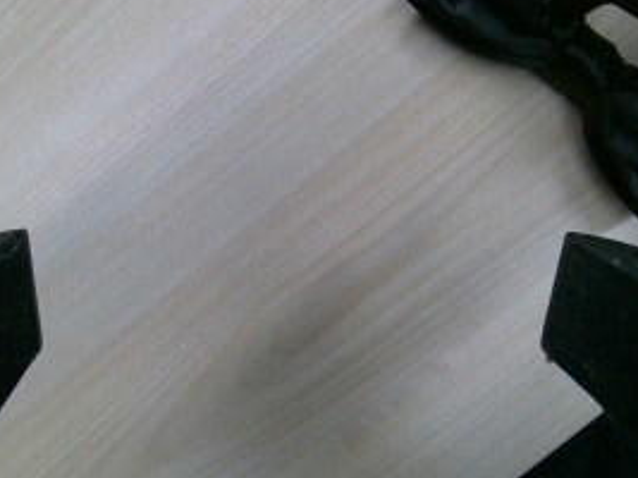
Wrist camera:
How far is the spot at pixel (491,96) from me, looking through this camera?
16.7 cm

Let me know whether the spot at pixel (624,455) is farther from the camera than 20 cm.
no

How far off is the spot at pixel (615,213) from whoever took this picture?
16.4 cm

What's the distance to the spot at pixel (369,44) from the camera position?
16.8 cm

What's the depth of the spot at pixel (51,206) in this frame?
16.0 cm

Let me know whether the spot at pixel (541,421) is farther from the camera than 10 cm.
yes

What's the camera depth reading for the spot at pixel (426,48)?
16.8 cm

